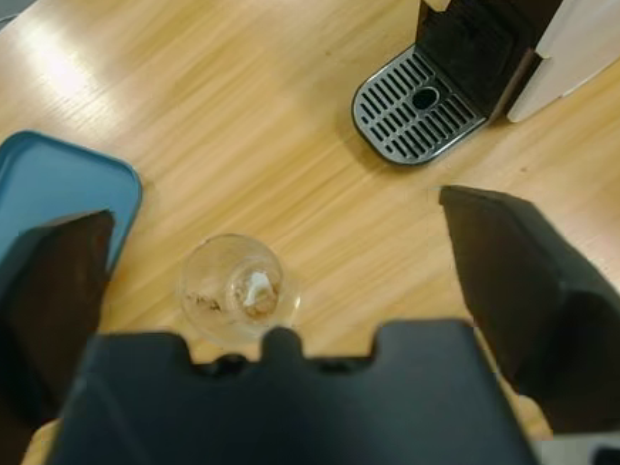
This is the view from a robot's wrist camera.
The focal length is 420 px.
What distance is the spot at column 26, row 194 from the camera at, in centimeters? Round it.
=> 40cm.
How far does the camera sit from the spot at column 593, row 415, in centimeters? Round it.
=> 7cm.
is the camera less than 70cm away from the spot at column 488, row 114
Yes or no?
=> Yes.
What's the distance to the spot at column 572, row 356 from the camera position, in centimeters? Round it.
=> 8cm.
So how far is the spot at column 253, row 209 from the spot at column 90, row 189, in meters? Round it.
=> 0.16m.
